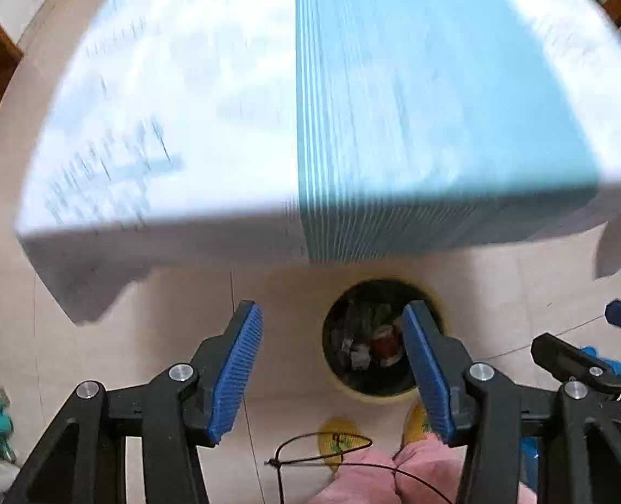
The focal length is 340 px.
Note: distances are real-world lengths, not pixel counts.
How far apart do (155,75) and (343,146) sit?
0.527 feet

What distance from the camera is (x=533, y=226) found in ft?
0.777

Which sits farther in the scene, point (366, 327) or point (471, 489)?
point (366, 327)

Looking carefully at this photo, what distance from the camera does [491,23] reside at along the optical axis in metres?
0.217

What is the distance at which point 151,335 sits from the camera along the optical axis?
32.23 inches

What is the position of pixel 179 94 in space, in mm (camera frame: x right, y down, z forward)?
(-96, -110, 207)

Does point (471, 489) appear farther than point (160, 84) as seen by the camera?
No

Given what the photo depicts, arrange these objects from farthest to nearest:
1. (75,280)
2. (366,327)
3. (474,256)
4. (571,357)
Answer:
(474,256) > (366,327) > (75,280) > (571,357)

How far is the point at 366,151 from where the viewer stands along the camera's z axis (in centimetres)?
19.0

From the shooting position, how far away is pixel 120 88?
21.4 cm

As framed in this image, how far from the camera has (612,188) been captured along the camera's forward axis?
191mm

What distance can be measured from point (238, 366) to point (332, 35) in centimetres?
23.2

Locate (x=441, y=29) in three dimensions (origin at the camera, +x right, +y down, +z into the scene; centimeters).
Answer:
(10.5, -18.0, 21.4)

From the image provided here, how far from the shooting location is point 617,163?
0.599 feet

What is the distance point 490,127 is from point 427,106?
4.6 centimetres

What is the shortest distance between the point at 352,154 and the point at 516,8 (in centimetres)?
26.2

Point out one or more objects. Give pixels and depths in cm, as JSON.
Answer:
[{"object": "yellow trash bin", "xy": [376, 396], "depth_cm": 54.0}, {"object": "table", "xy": [397, 93], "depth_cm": 19.9}]

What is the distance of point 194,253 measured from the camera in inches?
9.24
